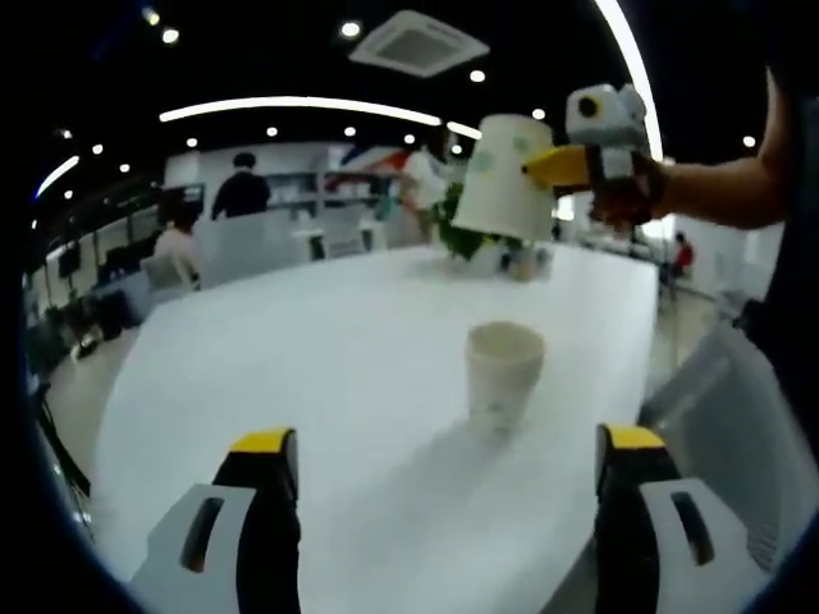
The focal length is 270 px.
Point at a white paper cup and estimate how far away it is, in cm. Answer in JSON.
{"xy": [504, 351], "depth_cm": 24.8}
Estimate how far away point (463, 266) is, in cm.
98.8
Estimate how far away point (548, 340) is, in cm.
46.3
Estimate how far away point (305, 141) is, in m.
3.979
